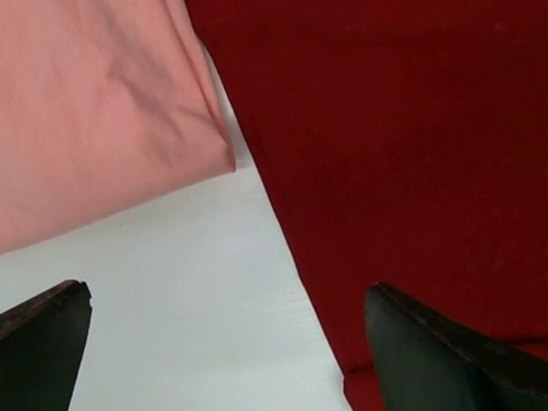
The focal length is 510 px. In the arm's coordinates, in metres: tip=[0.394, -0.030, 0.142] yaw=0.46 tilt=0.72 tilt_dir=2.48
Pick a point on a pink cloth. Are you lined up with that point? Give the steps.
Pink cloth: at (18, 86)
Where the gripper would land, going straight down: (317, 207)
Error right in the image ≈ -0.146 m
Error up in the image ≈ 0.061 m
Image right, in the arm's axes = (cos(yaw), sin(yaw)) = (cos(0.46), sin(0.46)) = (0.896, 0.444)
Image up, in the arm's axes = (-sin(yaw), cos(yaw)) = (-0.444, 0.896)
Move = error right × image right + error up × image up = -0.146 × (0.896, 0.444) + 0.061 × (-0.444, 0.896) = (-0.158, -0.010) m
New position = tip + move = (0.394, -0.030) + (-0.158, -0.010) = (0.236, -0.040) m
Distance to move = √((-0.158)² + (-0.010)²) = 0.158 m
Lined up (within 0.02 m)? 0.158 ≥ 0.02, so no
